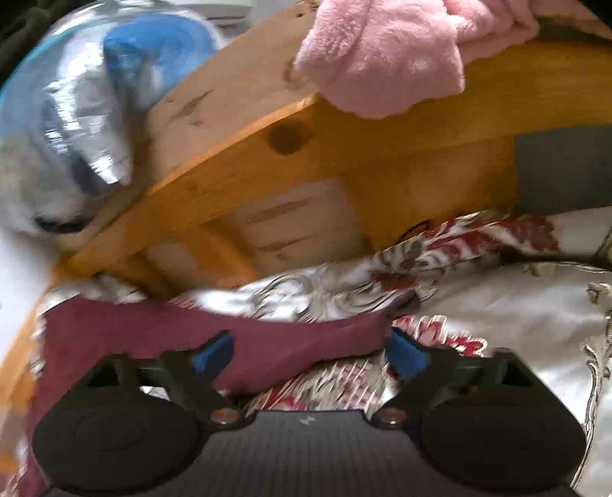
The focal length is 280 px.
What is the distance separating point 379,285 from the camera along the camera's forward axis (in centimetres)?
21.7

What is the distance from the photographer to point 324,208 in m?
0.241

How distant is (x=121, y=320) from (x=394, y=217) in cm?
38.7

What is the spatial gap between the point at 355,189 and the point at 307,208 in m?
0.067

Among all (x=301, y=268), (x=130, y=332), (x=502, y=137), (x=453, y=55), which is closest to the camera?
(x=453, y=55)

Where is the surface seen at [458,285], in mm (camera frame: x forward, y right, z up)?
(160, 92, -13)

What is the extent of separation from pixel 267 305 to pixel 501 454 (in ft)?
0.844

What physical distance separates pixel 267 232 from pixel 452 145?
0.618ft

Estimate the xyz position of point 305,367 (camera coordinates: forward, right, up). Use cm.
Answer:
(16.2, -0.3, -6.1)

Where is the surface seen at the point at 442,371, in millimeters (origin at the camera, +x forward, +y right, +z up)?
(73, 39, -31)

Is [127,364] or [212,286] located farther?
[212,286]

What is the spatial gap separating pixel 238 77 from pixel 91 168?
12.6 centimetres

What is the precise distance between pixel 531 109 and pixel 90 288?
625 millimetres

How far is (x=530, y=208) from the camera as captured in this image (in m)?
0.136

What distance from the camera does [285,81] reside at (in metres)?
0.171

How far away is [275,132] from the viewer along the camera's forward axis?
0.166 metres

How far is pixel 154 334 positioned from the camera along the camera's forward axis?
0.306 meters

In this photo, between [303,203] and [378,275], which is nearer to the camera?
[378,275]

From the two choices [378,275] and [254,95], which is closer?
[254,95]

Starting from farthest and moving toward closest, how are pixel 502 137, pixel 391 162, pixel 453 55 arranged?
pixel 391 162
pixel 502 137
pixel 453 55

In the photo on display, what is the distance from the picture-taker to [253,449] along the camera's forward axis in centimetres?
4.5

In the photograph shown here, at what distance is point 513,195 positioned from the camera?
148 mm

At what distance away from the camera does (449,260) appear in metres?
0.169
